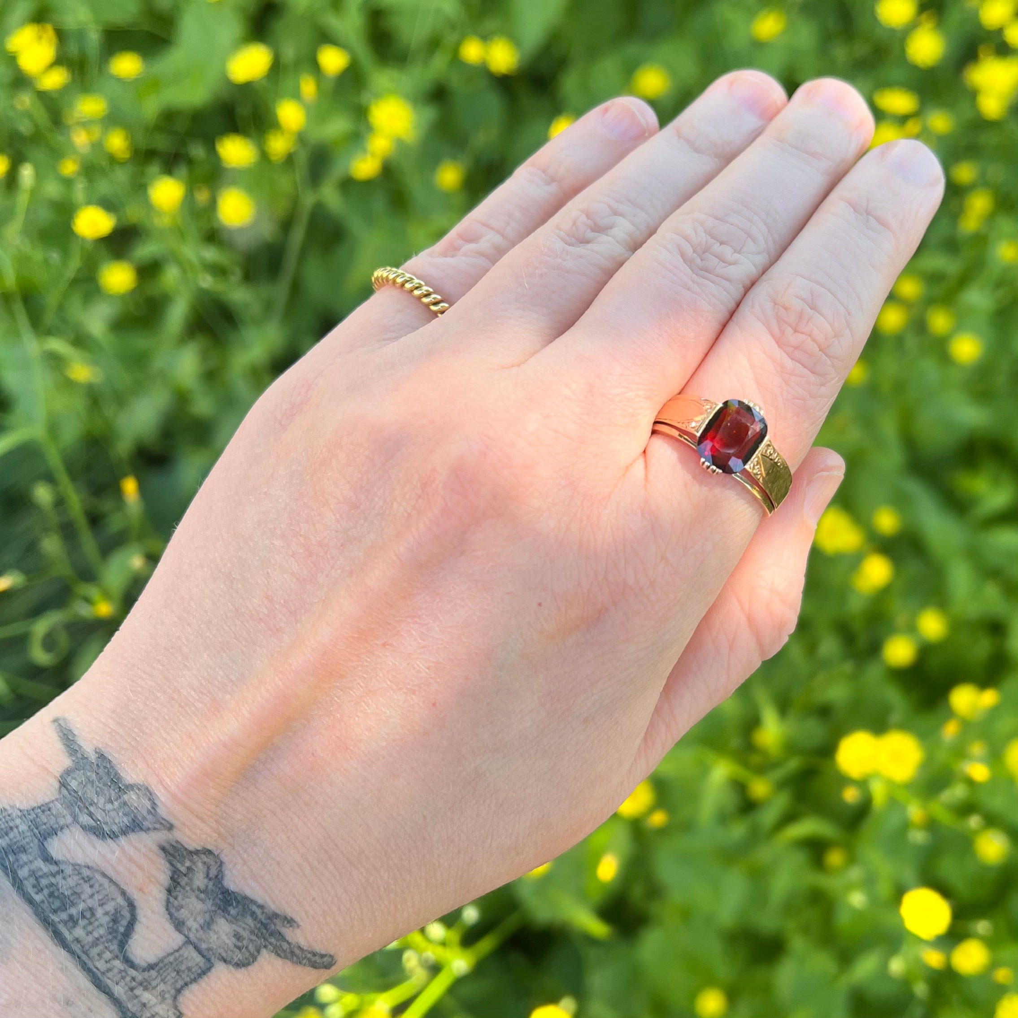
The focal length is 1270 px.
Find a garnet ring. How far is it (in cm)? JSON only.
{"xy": [729, 443], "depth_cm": 16.7}
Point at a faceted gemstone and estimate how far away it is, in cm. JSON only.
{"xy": [732, 436], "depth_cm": 16.7}
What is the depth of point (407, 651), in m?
0.167
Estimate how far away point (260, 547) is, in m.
0.173
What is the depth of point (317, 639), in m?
0.170
